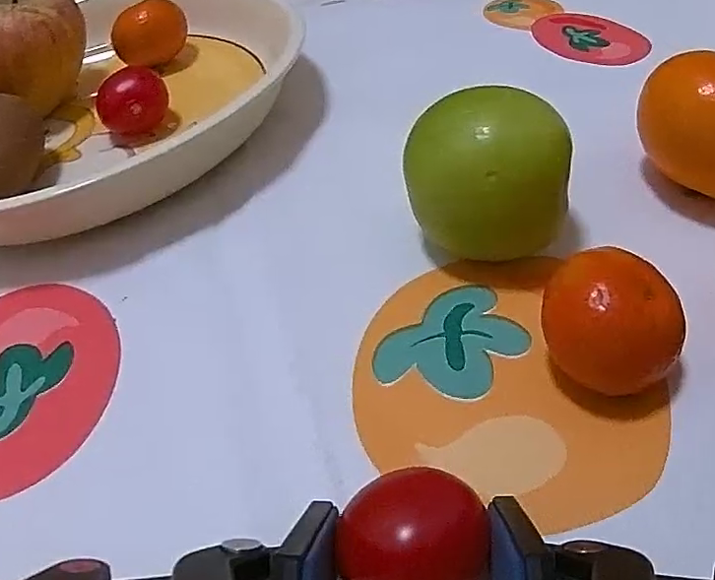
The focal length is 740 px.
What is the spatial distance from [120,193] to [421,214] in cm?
9.7

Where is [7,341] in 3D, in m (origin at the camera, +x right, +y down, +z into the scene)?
(-0.115, 0.015, 0.221)

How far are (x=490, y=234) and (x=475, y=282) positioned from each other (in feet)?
0.066

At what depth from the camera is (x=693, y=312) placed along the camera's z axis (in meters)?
0.204

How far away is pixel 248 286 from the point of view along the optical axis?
0.745ft

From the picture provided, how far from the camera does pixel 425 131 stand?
20.9 cm

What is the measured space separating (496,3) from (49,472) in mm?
323

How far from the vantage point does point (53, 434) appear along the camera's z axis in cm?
19.2

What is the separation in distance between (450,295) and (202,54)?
19.6 centimetres

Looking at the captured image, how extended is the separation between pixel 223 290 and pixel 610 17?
0.866 feet

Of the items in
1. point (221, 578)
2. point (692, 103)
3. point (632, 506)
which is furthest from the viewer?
point (692, 103)

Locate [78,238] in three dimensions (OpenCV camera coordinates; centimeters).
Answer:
(-10.1, -2.0, 25.3)

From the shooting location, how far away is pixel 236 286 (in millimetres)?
227

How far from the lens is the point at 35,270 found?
244 mm

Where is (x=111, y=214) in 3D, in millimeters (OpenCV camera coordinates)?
(-83, -26, 239)

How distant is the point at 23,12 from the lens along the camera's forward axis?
10.74 inches

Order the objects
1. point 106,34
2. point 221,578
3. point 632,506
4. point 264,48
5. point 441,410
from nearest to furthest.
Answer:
point 221,578
point 632,506
point 441,410
point 264,48
point 106,34

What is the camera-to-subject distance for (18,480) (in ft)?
0.597

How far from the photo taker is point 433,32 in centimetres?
35.1

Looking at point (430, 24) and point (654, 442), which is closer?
point (654, 442)

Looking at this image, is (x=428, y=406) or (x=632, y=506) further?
(x=428, y=406)

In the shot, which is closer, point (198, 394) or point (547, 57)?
point (198, 394)

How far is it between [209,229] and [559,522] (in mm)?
151
